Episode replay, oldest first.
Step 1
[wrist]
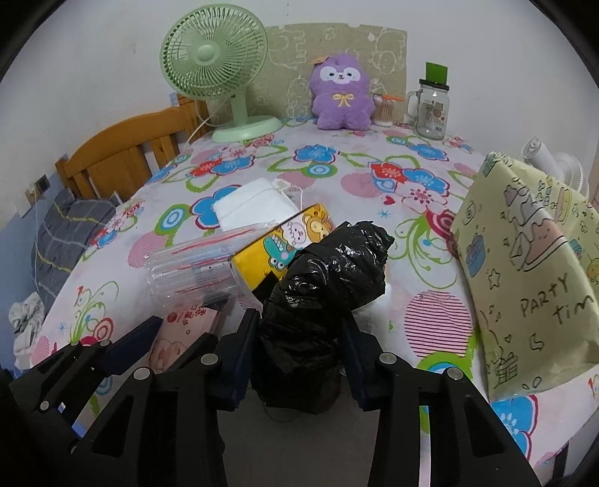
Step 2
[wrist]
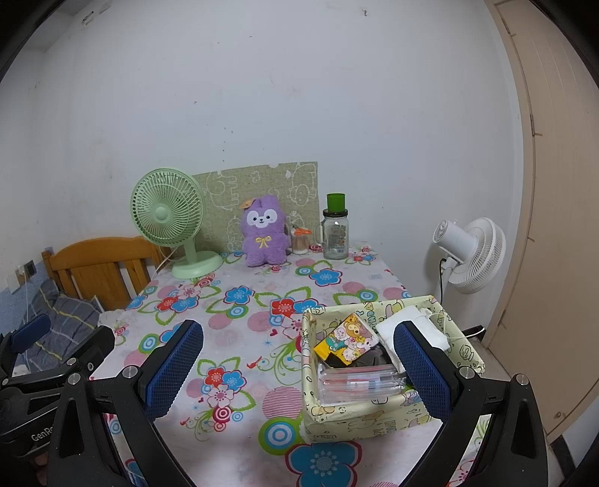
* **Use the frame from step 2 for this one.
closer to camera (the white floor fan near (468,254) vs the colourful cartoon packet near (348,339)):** The colourful cartoon packet
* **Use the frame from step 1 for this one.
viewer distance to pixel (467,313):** 13.9 cm
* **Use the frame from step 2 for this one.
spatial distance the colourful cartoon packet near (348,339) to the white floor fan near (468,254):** 64.5 cm
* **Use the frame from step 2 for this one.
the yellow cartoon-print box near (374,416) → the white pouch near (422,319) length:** 13.9 cm
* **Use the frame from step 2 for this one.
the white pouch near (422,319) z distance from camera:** 25.5 cm
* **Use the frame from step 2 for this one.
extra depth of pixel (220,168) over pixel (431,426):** 49.4 cm
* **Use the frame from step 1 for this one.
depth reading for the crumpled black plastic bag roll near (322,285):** 10.4 cm
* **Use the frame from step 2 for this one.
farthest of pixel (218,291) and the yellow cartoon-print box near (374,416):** Pixel (218,291)
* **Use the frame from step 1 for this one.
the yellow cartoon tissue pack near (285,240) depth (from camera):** 14.4 cm
